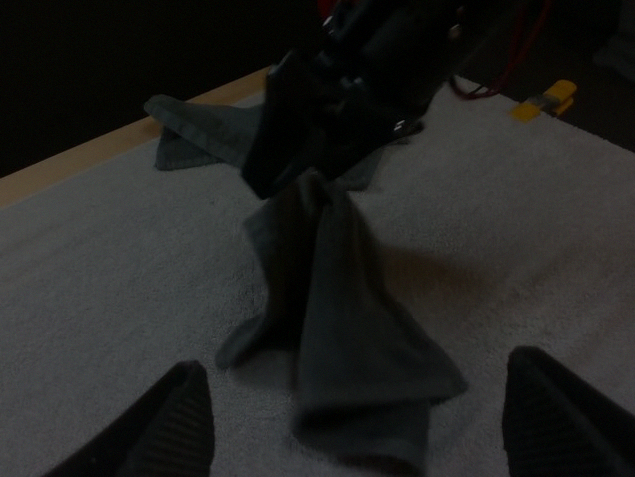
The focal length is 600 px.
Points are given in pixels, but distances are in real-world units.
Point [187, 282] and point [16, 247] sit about 18.2 cm from each other.
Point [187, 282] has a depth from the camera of 55.6 cm.
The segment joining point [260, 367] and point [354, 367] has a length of 7.7 cm.
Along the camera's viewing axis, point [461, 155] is 68.8 cm out.
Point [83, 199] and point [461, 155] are 41.7 cm apart.
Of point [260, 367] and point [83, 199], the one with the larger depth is point [83, 199].
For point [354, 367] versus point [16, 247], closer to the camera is point [354, 367].
